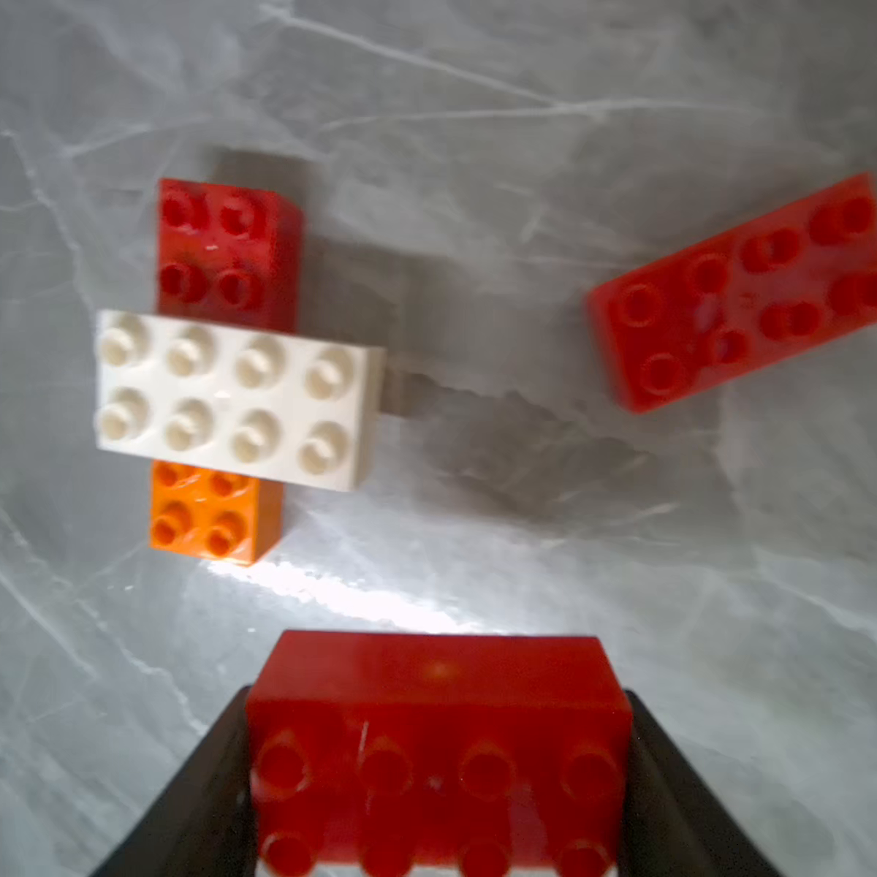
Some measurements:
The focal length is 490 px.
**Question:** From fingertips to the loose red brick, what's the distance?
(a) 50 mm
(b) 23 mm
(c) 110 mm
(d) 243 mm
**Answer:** (c)

